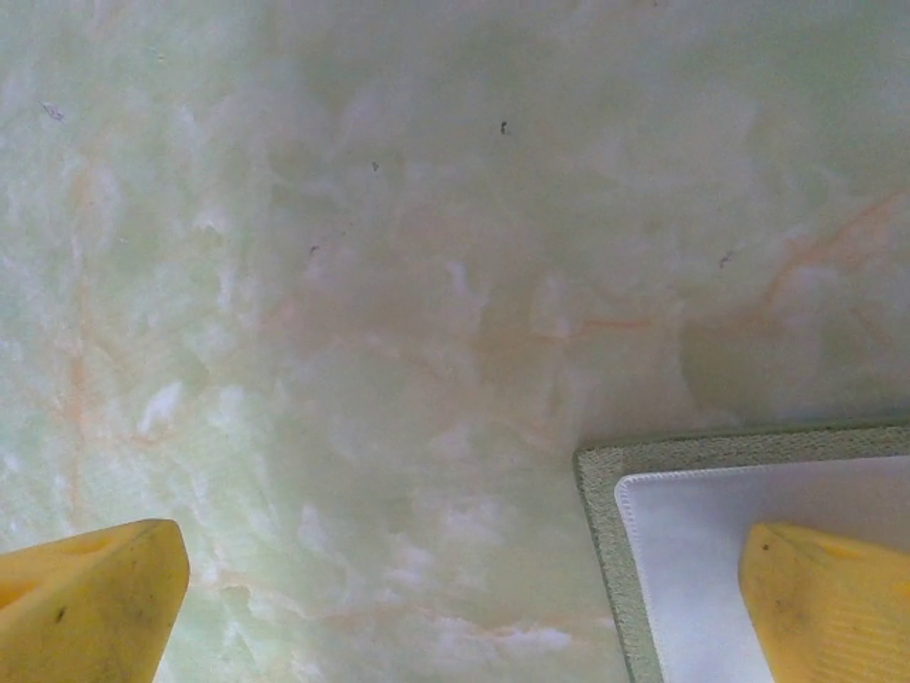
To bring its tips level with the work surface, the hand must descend 2.4 centimetres.
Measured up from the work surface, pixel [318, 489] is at 0.0 centimetres.
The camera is 9.8 centimetres above the work surface.
